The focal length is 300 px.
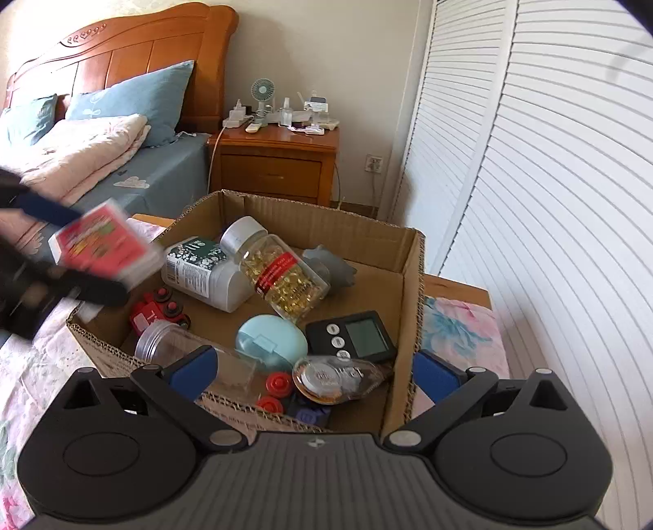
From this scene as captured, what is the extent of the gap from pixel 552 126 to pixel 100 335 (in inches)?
24.40

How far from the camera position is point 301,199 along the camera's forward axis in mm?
1118

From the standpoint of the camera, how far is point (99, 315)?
0.21m

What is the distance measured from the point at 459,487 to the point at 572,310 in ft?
1.27

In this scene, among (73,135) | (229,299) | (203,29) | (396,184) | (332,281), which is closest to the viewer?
(229,299)

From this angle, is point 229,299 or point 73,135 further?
point 73,135

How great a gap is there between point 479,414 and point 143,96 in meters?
1.30

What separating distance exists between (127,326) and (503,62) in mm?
757

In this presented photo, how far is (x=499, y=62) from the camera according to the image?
42.1cm

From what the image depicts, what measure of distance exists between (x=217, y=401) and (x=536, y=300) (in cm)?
43.8

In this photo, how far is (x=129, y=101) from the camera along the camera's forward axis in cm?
86.9

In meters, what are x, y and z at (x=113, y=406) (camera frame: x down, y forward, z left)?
(0.031, 0.057, 0.049)

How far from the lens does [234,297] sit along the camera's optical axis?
0.26 meters

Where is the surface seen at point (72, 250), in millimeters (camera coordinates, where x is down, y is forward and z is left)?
(-18, 142, 148)

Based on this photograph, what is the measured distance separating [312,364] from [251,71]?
4.478 ft

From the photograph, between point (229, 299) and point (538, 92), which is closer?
point (229, 299)

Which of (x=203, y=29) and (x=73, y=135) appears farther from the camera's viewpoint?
(x=203, y=29)

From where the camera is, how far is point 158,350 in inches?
7.44

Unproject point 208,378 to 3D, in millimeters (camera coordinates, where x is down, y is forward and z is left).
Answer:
(41, 116, 44)

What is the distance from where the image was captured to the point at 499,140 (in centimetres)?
47.4

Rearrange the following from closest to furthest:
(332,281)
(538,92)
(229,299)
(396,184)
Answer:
1. (229,299)
2. (332,281)
3. (538,92)
4. (396,184)

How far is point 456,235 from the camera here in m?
0.68

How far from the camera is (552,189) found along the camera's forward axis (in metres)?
0.33
